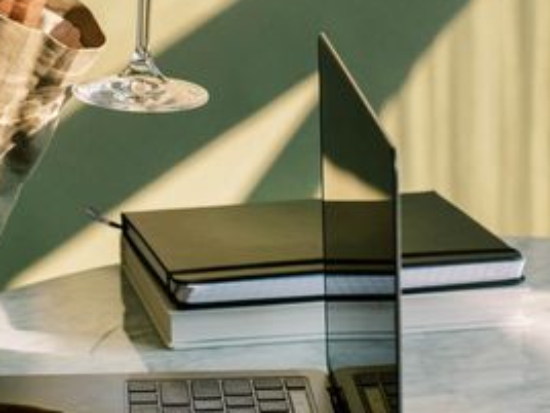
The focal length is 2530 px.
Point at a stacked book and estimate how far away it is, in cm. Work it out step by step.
Position in the image: (288, 270)
Opposite edges: (124, 270), (522, 266)
Size in the image = √((522 - 124)² + (270 - 266)²) = 398 px
Physical size ≈ 22.8 cm
Distance = focal length · physical size / size in the image = 2530 · 22.8 / 398 = 144.9 cm
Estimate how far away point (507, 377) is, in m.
1.383
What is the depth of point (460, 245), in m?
1.458
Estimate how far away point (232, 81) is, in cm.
189.7
